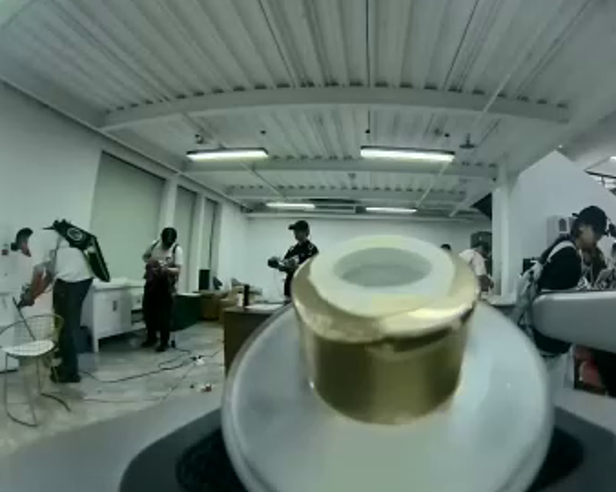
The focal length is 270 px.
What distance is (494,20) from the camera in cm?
126.6

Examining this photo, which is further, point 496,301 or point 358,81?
point 496,301

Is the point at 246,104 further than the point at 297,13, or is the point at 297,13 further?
the point at 246,104

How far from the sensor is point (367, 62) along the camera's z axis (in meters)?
2.016

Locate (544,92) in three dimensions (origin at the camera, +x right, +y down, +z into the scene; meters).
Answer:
(2.106, -1.491, 1.759)

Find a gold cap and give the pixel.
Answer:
(376, 332)

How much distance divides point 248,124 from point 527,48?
3001mm

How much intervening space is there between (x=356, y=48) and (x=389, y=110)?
3.136 ft

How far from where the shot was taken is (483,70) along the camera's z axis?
5.786ft

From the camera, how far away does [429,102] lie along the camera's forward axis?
7.144ft

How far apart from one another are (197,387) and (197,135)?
2.987 m

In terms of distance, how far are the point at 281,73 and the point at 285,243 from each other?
12.457ft

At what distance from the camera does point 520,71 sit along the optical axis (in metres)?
1.634

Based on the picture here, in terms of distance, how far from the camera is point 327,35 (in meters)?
1.782

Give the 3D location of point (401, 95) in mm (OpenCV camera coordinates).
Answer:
(807, -1398, 2238)

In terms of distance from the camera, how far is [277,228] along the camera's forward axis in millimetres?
5851

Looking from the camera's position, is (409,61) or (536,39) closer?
(536,39)

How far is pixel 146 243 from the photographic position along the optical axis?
14.381 ft
